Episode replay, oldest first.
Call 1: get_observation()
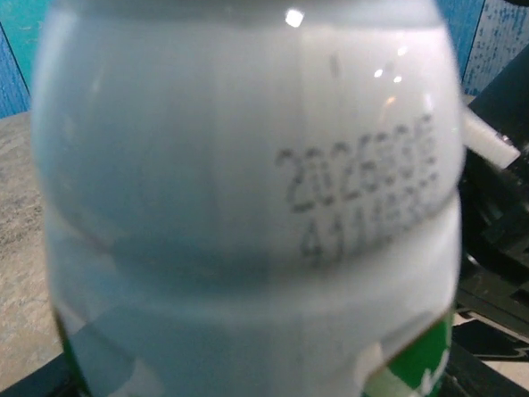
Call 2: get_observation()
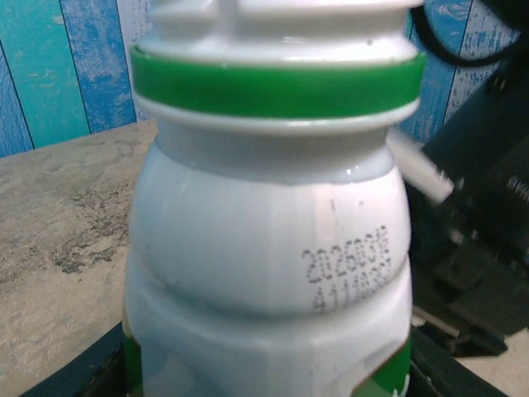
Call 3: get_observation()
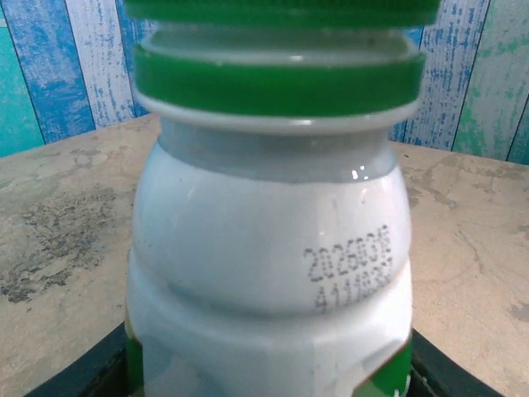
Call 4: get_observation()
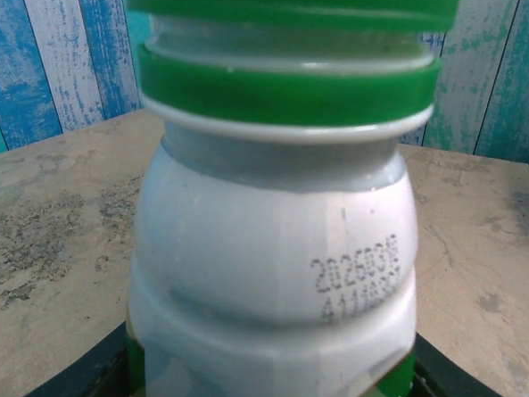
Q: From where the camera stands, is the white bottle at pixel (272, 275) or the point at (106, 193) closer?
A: The nearer one is the white bottle at pixel (272, 275).
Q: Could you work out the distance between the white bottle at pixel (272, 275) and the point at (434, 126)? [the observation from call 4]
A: It's about 62.3 cm.
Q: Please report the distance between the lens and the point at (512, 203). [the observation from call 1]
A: Approximately 9.5 cm.
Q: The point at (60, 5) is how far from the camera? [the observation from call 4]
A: Its depth is about 57.0 cm.
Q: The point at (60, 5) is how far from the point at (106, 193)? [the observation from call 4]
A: The distance is about 38.9 cm.
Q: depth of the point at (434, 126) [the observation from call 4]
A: That's 58.7 cm.
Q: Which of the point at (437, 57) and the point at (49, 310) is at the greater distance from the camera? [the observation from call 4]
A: Farther: the point at (437, 57)
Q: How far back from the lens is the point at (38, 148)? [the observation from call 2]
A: Maybe 52.7 cm.
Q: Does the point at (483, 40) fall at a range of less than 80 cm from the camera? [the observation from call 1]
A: yes
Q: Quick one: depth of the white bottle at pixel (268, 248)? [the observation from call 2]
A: Maybe 4.9 cm.
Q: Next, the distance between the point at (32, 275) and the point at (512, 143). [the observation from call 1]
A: Around 28.1 cm, point to point.
